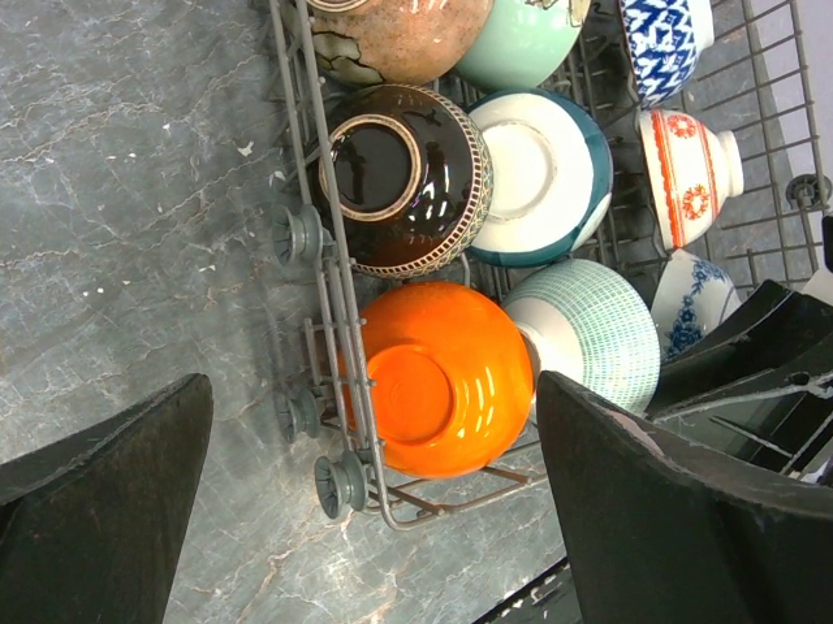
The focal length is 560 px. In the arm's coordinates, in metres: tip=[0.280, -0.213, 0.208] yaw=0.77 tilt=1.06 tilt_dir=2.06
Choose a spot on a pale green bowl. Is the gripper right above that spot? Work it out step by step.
Pale green bowl: at (521, 48)
Spot straight below the gripper: (221, 381)
Error right in the picture ≈ 0.143 m
Error up in the picture ≈ 0.187 m
Picture right, in the arm's axes = (cos(yaw), sin(yaw)) = (cos(0.77), sin(0.77)) = (0.718, 0.696)
Picture up, in the arm's axes = (-sin(yaw), cos(yaw)) = (-0.696, 0.718)
Move = error right × picture right + error up × picture up = 0.143 × (0.718, 0.696) + 0.187 × (-0.696, 0.718) = (-0.027, 0.234) m
Goal = tip + move = (0.280, -0.213) + (-0.027, 0.234) = (0.253, 0.021) m
Length of the move = √((-0.027)² + 0.234²) = 0.236 m
Lined up (within 0.02 m)? 0.236 ≥ 0.02, so no
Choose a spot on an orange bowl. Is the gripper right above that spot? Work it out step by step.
Orange bowl: at (448, 360)
Spot straight below the gripper: (221, 381)
Error right in the picture ≈ 0.095 m
Error up in the picture ≈ 0.011 m
Picture right, in the arm's axes = (cos(yaw), sin(yaw)) = (cos(0.77), sin(0.77)) = (0.718, 0.696)
Picture up, in the arm's axes = (-sin(yaw), cos(yaw)) = (-0.696, 0.718)
Move = error right × picture right + error up × picture up = 0.095 × (0.718, 0.696) + 0.011 × (-0.696, 0.718) = (0.061, 0.074) m
Goal = tip + move = (0.280, -0.213) + (0.061, 0.074) = (0.341, -0.139) m
Length of the move = √(0.061² + 0.074²) = 0.096 m
Lined up (within 0.02 m)? 0.096 ≥ 0.02, so no
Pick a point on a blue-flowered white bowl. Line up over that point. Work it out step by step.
Blue-flowered white bowl: at (667, 25)
Spot straight below the gripper: (221, 381)
Error right in the picture ≈ 0.282 m
Error up in the picture ≈ 0.248 m
Picture right, in the arm's axes = (cos(yaw), sin(yaw)) = (cos(0.77), sin(0.77)) = (0.718, 0.696)
Picture up, in the arm's axes = (-sin(yaw), cos(yaw)) = (-0.696, 0.718)
Move = error right × picture right + error up × picture up = 0.282 × (0.718, 0.696) + 0.248 × (-0.696, 0.718) = (0.030, 0.374) m
Goal = tip + move = (0.280, -0.213) + (0.030, 0.374) = (0.310, 0.161) m
Length of the move = √(0.030² + 0.374²) = 0.375 m
Lined up to begin with (within 0.02 m)? 0.375 ≥ 0.02, so no
